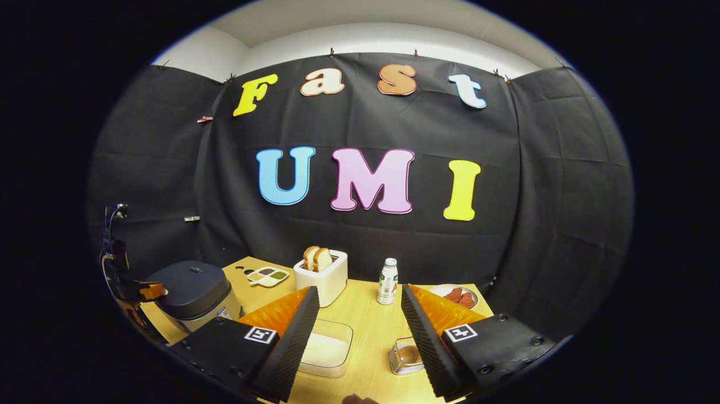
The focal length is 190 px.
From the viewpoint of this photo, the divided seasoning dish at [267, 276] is 65 centimeters away.
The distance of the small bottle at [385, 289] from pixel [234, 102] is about 143 centimeters.
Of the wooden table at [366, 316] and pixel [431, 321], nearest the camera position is pixel [431, 321].
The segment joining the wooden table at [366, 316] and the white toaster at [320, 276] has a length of 22 centimeters.
